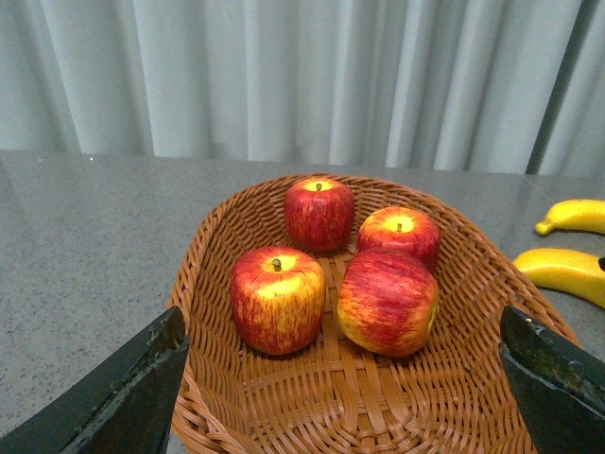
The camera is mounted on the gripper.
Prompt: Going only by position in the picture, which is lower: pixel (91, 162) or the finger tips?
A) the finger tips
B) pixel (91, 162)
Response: A

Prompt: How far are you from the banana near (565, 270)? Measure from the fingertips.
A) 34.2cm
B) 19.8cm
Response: A

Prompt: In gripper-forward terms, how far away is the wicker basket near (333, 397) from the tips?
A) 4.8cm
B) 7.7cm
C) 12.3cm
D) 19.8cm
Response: B

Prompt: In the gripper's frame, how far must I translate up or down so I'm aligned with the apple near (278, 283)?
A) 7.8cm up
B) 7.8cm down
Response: B

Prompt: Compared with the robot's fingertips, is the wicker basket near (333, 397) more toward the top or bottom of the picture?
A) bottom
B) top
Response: A

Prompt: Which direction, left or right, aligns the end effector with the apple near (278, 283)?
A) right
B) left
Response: B

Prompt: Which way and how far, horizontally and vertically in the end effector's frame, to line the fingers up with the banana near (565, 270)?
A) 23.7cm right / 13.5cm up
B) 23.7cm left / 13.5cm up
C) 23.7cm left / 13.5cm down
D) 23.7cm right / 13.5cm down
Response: D

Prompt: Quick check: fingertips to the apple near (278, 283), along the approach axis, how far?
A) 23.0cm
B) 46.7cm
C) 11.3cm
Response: C

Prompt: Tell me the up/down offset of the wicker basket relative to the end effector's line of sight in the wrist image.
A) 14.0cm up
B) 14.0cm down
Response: B

